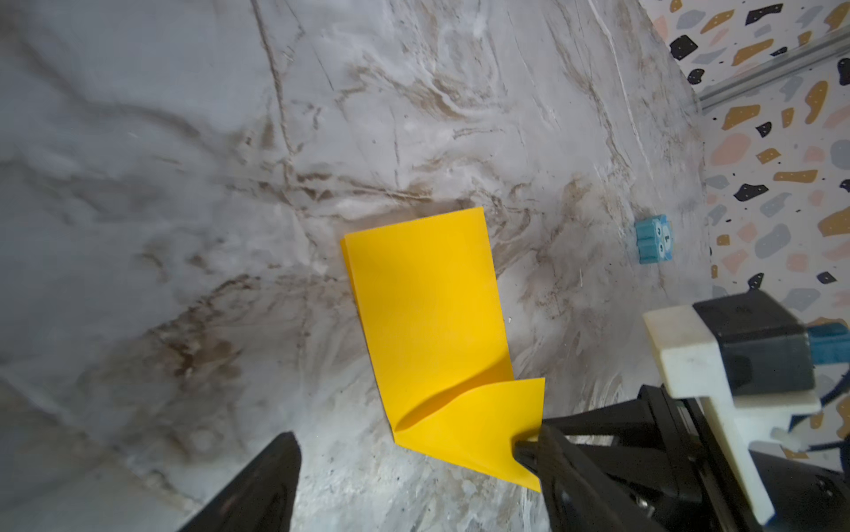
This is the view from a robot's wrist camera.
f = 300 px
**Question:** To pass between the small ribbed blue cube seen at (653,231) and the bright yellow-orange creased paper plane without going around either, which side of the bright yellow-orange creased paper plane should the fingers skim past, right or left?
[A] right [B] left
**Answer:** [A]

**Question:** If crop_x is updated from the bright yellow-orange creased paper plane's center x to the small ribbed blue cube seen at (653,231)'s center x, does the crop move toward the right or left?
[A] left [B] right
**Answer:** [B]

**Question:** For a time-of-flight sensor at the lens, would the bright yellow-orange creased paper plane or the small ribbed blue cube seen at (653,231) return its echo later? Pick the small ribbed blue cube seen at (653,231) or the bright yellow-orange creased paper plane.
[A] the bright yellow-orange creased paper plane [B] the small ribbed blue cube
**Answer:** [B]

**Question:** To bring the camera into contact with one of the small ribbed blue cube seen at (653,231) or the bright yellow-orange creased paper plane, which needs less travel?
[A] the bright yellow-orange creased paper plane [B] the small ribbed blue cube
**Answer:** [A]

